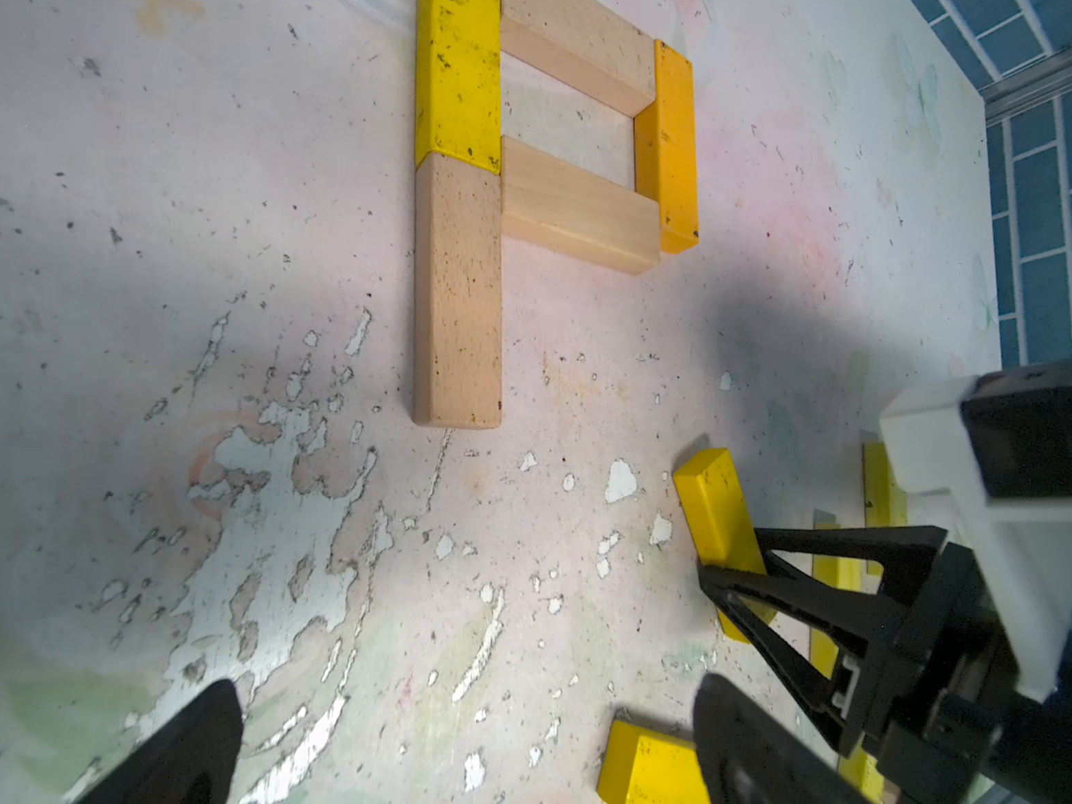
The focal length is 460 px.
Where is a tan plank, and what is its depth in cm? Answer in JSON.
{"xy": [456, 261], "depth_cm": 16.2}
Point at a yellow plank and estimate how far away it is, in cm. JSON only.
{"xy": [708, 487], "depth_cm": 22.2}
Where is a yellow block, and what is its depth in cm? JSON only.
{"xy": [447, 52], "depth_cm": 16.6}
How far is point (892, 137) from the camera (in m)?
0.410
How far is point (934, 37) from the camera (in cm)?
48.6
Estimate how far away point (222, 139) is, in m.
0.138
